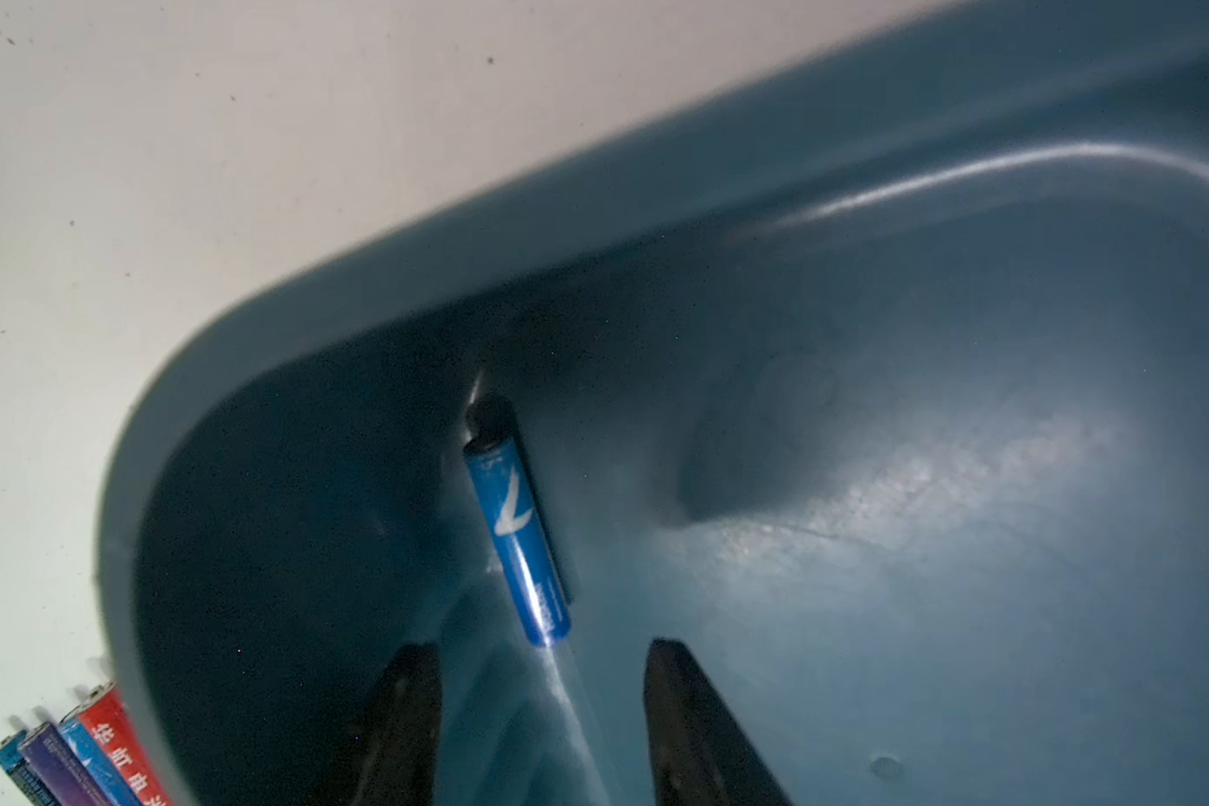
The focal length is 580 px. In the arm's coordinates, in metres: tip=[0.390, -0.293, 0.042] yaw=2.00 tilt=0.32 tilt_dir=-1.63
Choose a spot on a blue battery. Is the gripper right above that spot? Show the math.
Blue battery: at (488, 454)
Where the gripper would land: (587, 555)
Gap right in the image ≈ -0.018 m
Gap up in the image ≈ 0.023 m
Image right, in the arm's axes = (cos(yaw), sin(yaw)) = (cos(2.00), sin(2.00)) = (-0.416, 0.909)
Image up, in the arm's axes = (-sin(yaw), cos(yaw)) = (-0.909, -0.416)
Move = gap right · image right + gap up · image up = -0.018 · (-0.416, 0.909) + 0.023 · (-0.909, -0.416) = (-0.013, -0.026) m
Target = tip + move = (0.390, -0.293) + (-0.013, -0.026) = (0.377, -0.319) m
Distance to move = √((-0.013)² + (-0.026)²) = 0.029 m
Lined up (within 0.02 m)? 0.029 ≥ 0.02, so no
